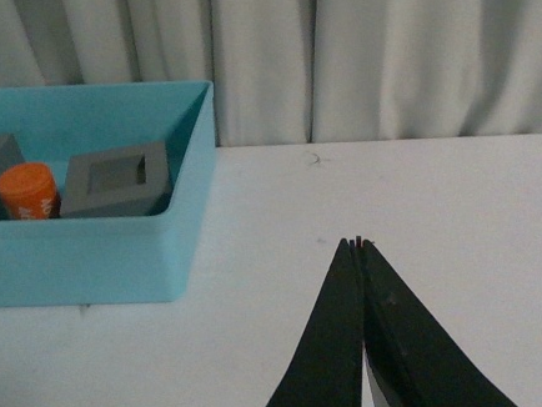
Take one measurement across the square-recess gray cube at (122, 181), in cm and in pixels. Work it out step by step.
True span ≈ 9.0 cm
Opposite edges: (65, 190), (168, 175)
Span in the image = √((168 - 65)² + (190 - 175)²) = 104 px
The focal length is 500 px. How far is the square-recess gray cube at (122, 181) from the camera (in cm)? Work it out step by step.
Distance = focal length · true span / span in the image = 500 · 9.0 / 104 = 43.3 cm
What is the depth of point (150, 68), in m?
0.560
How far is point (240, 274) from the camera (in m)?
0.459
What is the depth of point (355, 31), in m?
0.541
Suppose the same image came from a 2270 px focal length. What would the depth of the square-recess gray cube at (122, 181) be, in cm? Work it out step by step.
Distance = focal length · true span / span in the image = 2270 · 9.0 / 104 = 196.4 cm
